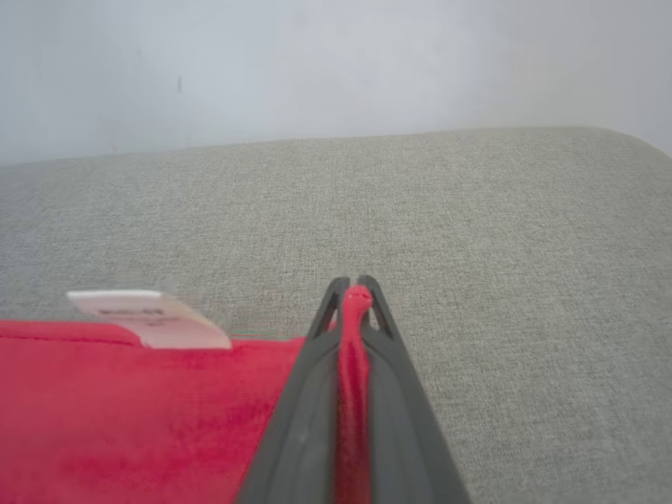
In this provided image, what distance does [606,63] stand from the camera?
0.382 metres

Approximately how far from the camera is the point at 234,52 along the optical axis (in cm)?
40.1

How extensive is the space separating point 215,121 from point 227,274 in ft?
1.092

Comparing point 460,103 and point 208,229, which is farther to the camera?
point 460,103

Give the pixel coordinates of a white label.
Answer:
[148,318]

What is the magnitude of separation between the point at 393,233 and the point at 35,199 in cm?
26.7

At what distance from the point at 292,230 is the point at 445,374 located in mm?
118

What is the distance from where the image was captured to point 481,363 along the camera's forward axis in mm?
132

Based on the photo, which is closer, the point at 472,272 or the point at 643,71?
the point at 472,272

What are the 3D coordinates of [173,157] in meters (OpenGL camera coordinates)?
(-0.134, 0.078, -0.304)

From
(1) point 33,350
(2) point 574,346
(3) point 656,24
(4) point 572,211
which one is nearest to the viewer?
(2) point 574,346

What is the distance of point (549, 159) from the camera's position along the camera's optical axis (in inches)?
9.56

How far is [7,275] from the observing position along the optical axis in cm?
20.6

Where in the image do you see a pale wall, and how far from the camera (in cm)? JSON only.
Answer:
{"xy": [339, 63], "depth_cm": 40.3}

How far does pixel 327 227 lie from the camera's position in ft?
0.667

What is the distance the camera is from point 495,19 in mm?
365

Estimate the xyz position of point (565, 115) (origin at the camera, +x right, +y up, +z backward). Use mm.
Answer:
(293, 175, -423)

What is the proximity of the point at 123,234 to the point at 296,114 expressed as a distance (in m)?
0.285

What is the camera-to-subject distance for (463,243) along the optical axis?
0.182m
